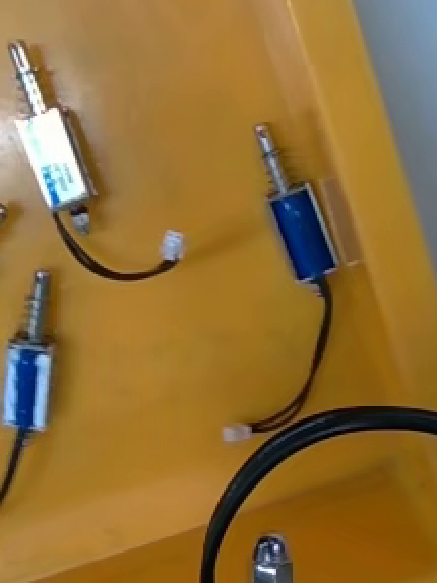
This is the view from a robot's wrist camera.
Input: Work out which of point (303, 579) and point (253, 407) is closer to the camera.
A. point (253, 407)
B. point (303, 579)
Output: B.
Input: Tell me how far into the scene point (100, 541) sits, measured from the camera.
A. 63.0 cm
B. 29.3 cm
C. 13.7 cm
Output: B.
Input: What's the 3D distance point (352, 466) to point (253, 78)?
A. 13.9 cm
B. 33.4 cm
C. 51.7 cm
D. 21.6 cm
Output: A.
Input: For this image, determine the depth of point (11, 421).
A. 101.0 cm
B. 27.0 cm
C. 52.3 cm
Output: B.
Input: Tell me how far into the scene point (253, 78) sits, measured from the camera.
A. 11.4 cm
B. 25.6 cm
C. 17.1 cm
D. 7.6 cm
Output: B.
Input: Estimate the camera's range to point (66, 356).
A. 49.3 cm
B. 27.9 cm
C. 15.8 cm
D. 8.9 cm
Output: B.
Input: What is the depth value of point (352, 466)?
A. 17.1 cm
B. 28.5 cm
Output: B.
